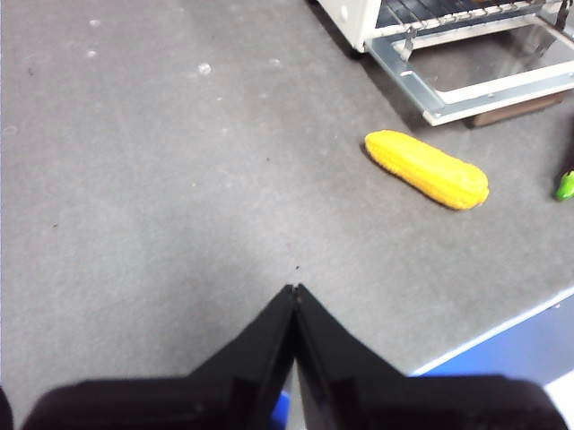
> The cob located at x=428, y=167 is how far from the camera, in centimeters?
40.6 cm
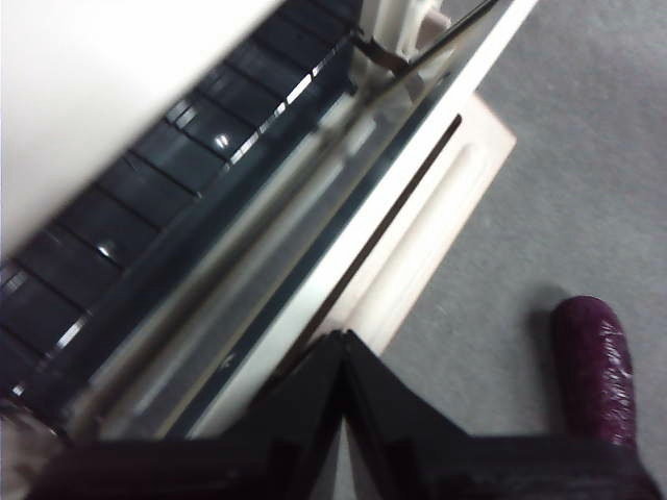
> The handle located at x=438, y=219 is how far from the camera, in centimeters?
16.0 cm
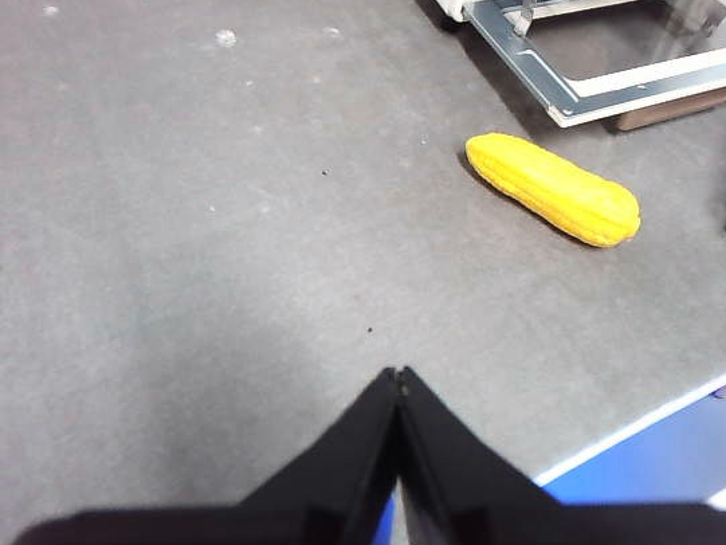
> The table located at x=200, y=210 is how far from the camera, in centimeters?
42.7 cm
